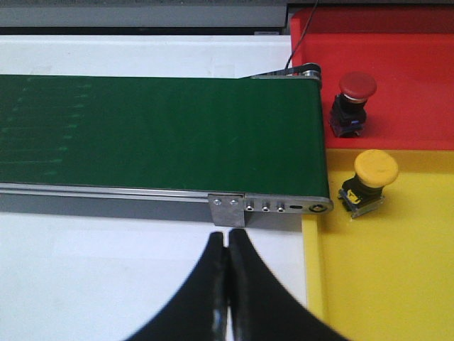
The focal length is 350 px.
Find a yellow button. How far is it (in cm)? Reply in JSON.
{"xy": [376, 167], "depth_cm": 31.7}
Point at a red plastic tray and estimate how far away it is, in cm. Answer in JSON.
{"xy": [401, 44], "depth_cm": 51.7}
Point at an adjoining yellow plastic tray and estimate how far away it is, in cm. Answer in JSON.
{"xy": [380, 266], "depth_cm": 34.4}
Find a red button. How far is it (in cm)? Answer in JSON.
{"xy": [358, 85], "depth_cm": 37.4}
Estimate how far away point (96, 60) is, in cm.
54.1
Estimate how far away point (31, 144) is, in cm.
36.5
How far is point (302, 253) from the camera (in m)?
0.36
